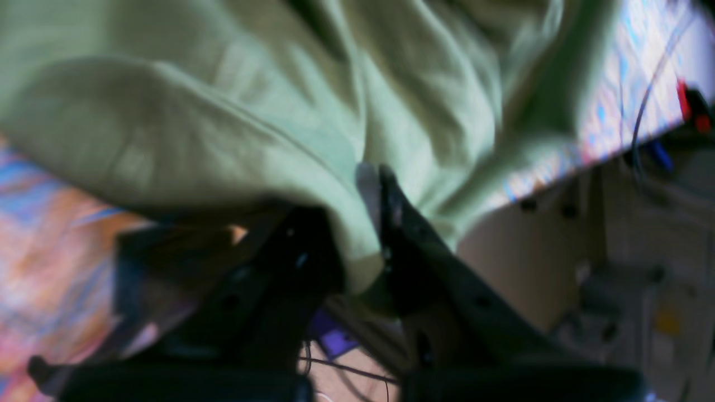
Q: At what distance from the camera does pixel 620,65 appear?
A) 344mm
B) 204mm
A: A
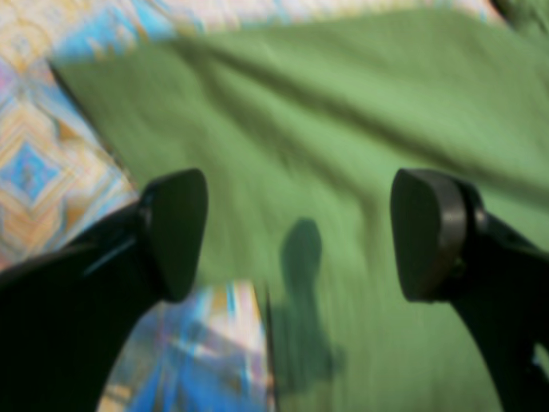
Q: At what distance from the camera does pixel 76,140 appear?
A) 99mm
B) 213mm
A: B
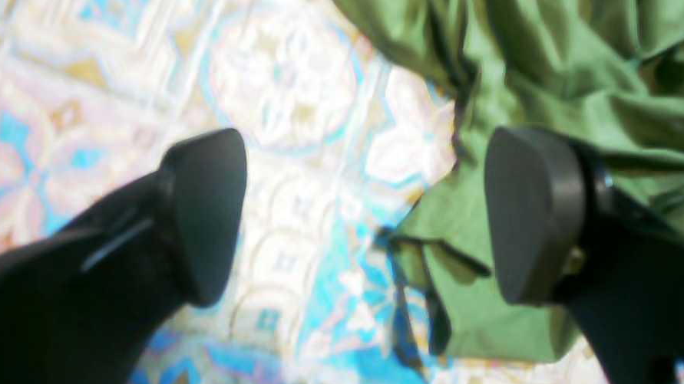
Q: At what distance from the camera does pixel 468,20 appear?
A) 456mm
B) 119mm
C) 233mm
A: C
